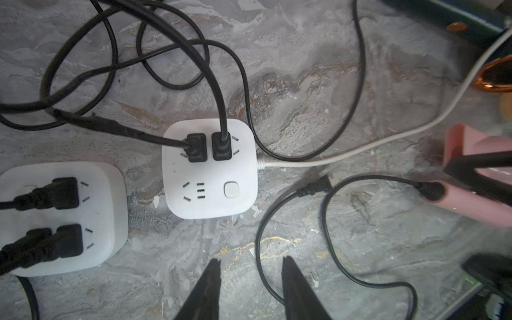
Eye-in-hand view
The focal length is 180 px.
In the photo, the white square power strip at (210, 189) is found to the left of the gripper.
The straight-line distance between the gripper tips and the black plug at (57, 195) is 6.9 inches.
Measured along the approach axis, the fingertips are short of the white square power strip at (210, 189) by 3.6 inches.
